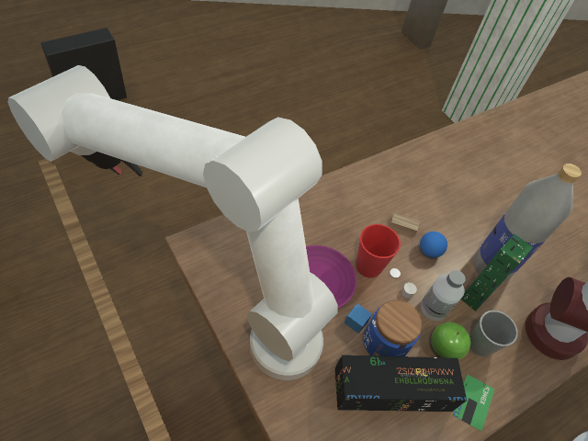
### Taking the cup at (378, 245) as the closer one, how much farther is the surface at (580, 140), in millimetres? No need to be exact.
322

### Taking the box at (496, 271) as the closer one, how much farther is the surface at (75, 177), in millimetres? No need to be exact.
1296

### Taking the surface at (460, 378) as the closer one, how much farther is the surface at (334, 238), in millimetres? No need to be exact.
229

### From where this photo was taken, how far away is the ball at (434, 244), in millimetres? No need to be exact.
1041

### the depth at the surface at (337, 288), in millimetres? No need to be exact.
1009

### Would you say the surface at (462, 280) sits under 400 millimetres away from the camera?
no

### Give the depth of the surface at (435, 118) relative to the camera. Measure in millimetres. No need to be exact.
2691

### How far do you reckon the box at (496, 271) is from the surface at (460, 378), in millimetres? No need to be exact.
203

